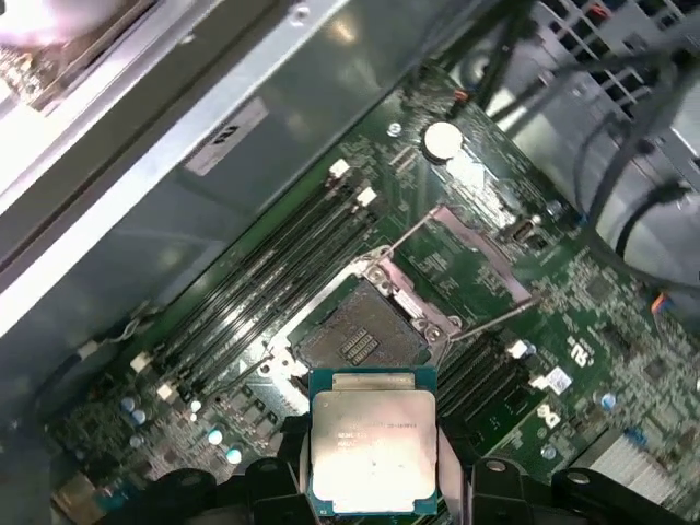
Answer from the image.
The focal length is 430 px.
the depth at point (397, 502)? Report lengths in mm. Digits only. 146
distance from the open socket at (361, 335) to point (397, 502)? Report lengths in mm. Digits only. 108
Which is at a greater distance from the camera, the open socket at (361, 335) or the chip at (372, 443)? open socket
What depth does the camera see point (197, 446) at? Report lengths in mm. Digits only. 248
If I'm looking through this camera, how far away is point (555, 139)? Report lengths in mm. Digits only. 260
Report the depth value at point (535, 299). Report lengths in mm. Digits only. 249
